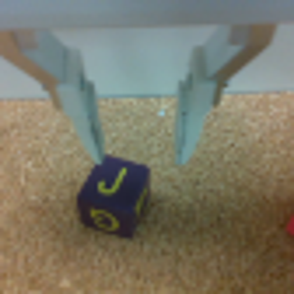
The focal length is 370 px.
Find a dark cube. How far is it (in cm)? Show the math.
Location: (113, 197)
Endpoints: (103, 230), (125, 164)
Size in the image = sqrt((125 - 103)^2 + (230 - 164)^2) = 70 px
Actual size: about 4.3 cm
Depth = focal length * actual size / size in the image = 370 * 4.3 / 70 = 22.7 cm
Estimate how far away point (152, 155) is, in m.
0.280
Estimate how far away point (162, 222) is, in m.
0.242
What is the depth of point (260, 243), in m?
0.232
